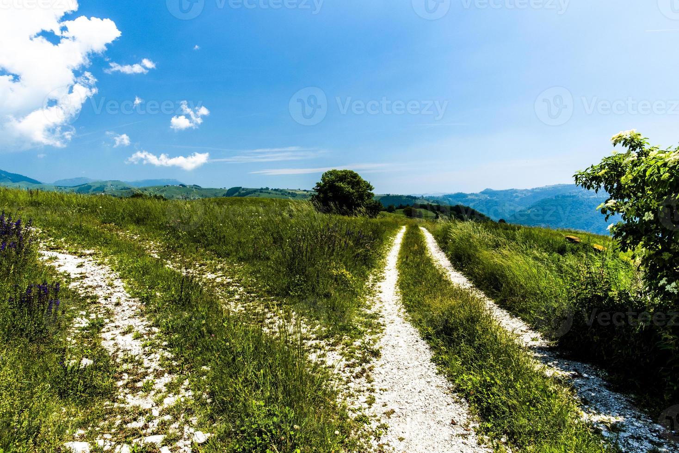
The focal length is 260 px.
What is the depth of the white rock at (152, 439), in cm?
327.1
